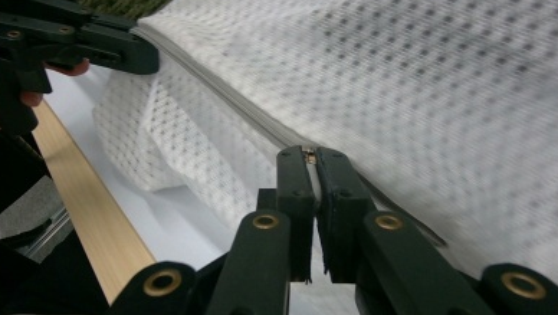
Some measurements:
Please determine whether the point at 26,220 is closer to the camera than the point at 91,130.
No.
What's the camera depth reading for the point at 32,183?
~128.1 centimetres.
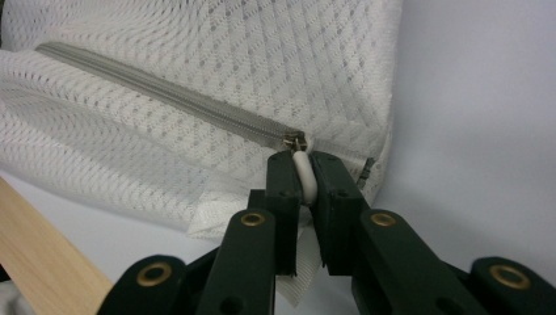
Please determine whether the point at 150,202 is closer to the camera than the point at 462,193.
No.
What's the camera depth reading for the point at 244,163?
~11.8 centimetres.
